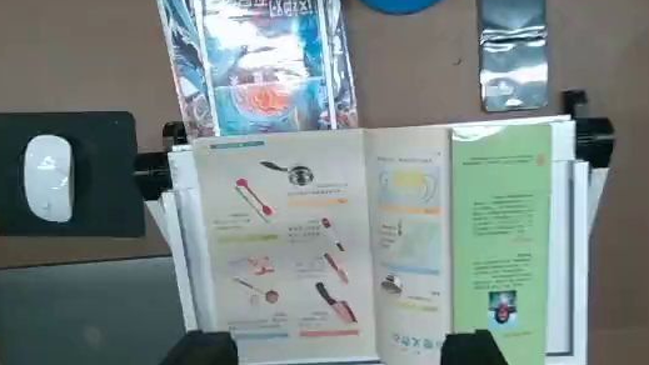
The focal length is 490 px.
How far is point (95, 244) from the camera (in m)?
0.637
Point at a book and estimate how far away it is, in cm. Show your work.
Pixel: (360, 243)
Opposite edges: (209, 252), (547, 252)
Size in the image = 547 - 209 = 338 px
Physical size ~ 32.9 cm
Distance from the camera = focal length * physical size / size in the image = 490 * 32.9 / 338 = 47.7 cm
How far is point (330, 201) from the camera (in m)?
0.476
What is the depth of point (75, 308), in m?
0.648
